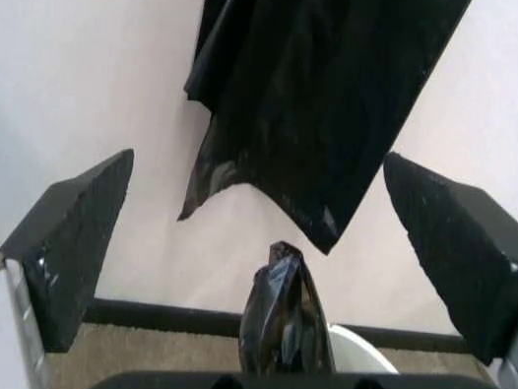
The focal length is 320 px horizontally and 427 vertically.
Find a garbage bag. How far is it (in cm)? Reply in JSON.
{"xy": [324, 41], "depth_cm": 42.0}
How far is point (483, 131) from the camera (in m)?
0.590
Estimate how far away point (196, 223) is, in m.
0.569
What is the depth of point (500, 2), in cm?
48.0
